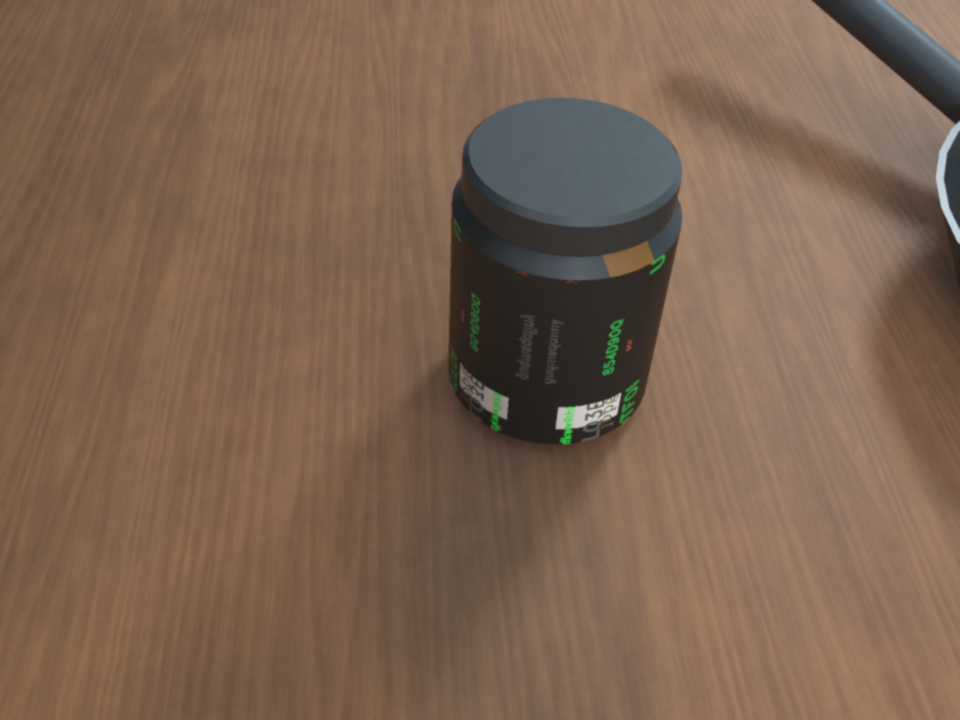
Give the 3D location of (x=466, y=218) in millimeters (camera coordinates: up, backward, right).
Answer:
(45, -331, -4)

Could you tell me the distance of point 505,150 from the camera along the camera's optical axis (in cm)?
32.9

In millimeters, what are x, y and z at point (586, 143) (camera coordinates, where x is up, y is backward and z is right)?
(69, -333, 34)

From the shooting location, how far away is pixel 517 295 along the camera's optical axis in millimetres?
326

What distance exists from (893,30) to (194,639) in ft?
1.38

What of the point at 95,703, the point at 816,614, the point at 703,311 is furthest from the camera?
the point at 703,311

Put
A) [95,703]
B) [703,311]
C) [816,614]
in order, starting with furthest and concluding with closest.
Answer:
[703,311] → [816,614] → [95,703]

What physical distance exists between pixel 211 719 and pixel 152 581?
0.05 metres

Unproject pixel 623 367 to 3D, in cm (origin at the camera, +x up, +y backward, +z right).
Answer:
(-0.3, -35.3, 4.9)

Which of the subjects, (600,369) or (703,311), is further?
(703,311)

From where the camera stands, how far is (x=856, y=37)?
519 millimetres

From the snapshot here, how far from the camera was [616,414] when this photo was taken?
0.37 metres

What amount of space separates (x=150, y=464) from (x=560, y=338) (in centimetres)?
15.2

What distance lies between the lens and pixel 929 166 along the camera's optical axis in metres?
0.51

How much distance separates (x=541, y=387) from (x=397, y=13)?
0.34 m

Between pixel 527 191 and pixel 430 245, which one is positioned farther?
pixel 430 245

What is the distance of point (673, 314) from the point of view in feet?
1.42

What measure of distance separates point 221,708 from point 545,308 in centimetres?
15.4

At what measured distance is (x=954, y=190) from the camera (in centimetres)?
44.8

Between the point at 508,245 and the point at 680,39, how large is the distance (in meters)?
0.33

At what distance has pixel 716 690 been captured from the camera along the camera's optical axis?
0.31 metres

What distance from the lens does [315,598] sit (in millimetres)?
331
